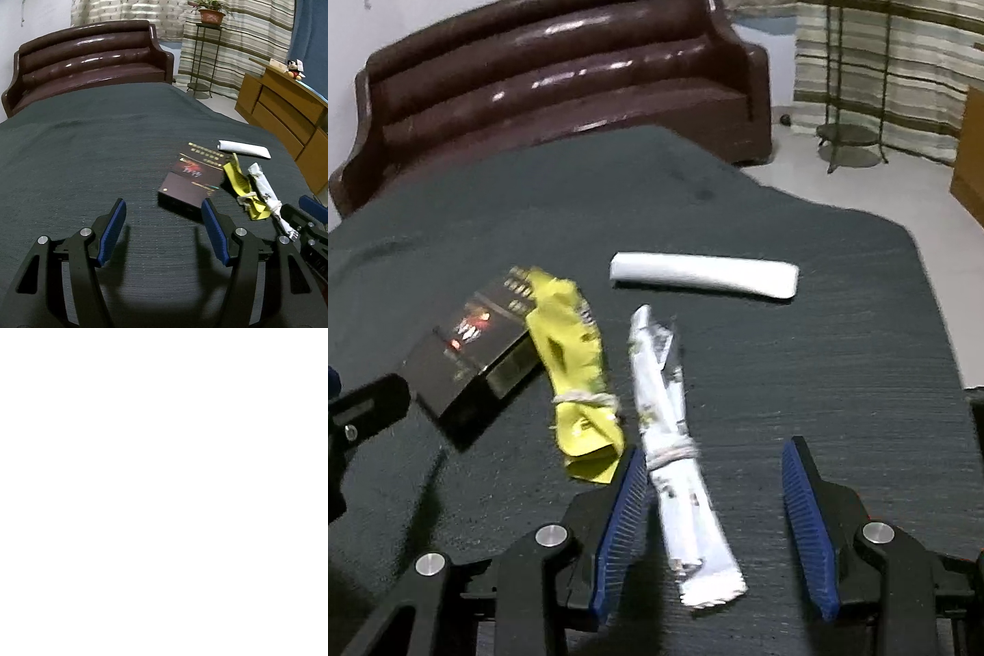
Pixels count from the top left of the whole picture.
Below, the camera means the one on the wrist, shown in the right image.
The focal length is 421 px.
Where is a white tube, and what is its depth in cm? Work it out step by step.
Position in the image: (705, 276)
Edges: (610, 265), (798, 283)
Apparent size = √((798 − 610)² + (283 − 265)²) = 189 px
Physical size ≈ 9.4 cm
Depth = focal length × physical size ÷ apparent size = 421 × 9.4 ÷ 189 = 20.9 cm
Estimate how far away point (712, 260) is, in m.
0.203
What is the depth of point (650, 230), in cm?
24.5
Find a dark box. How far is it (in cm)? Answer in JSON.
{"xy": [475, 349], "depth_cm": 15.8}
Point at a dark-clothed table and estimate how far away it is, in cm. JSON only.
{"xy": [775, 371], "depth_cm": 16.7}
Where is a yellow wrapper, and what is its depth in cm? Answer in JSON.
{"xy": [574, 362], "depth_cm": 15.1}
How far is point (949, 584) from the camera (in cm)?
6.2
